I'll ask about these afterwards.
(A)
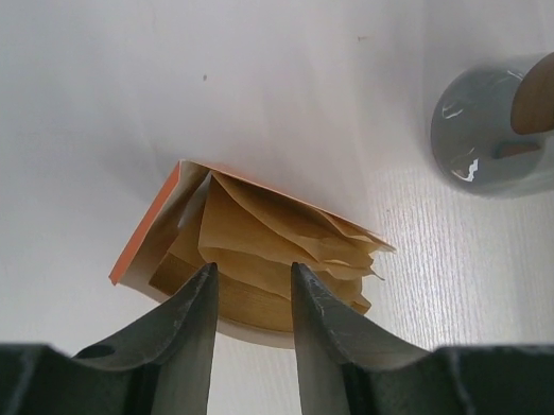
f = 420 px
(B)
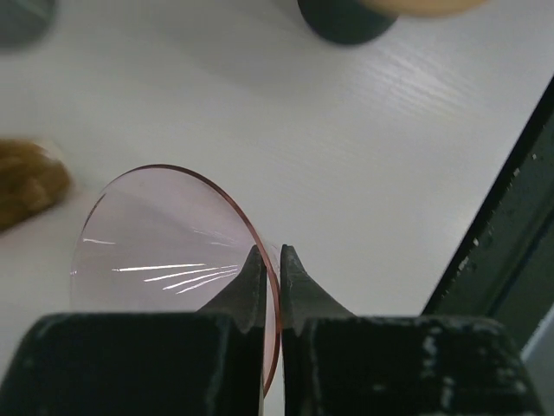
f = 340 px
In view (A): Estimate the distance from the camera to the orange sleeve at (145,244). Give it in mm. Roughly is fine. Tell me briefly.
Roughly 150 millimeters from the viewpoint.
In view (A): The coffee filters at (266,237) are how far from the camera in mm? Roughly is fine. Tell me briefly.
It's about 173 millimeters away.
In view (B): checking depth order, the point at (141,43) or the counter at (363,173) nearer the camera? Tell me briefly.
The nearer one is the point at (141,43).
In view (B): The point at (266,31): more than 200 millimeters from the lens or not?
Yep
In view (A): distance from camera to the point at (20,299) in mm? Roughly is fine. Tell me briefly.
Approximately 272 millimeters.
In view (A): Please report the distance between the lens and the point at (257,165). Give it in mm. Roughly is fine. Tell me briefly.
It's 275 millimeters away.
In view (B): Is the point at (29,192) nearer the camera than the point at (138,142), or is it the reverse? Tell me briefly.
It's the point at (29,192).
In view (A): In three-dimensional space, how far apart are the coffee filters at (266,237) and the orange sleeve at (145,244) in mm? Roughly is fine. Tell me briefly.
Roughly 49 millimeters in a straight line.
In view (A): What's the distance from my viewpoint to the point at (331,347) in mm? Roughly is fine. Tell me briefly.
78 millimeters from the camera.
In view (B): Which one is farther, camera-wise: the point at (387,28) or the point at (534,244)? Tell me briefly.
The point at (534,244), it's more distant.
